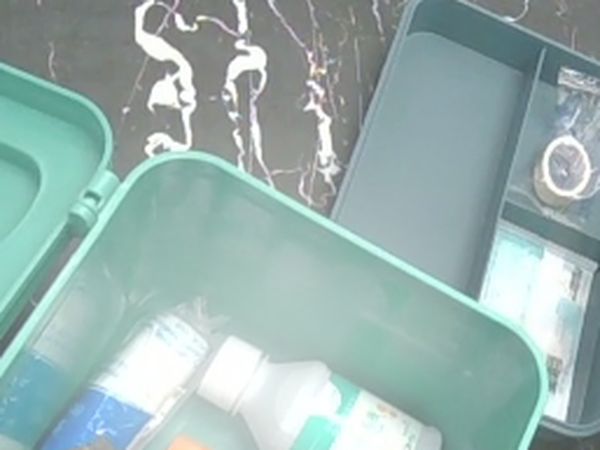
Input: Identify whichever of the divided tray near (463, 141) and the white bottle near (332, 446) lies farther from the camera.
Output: divided tray
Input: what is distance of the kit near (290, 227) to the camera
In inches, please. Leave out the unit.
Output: 12.7
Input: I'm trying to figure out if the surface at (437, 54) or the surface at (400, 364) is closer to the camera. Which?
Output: surface at (400, 364)
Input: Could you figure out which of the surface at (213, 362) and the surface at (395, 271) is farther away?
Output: surface at (213, 362)
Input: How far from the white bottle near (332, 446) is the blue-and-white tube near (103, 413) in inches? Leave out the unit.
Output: 3.5
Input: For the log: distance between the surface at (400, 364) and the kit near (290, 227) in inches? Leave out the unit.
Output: 3.1
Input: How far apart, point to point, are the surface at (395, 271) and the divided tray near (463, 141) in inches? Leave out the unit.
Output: 7.8
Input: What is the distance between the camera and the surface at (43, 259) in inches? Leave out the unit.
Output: 11.6
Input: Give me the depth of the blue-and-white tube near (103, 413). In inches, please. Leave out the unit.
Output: 14.0
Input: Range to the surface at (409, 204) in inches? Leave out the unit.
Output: 18.5
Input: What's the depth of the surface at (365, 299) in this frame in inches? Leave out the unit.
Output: 13.2
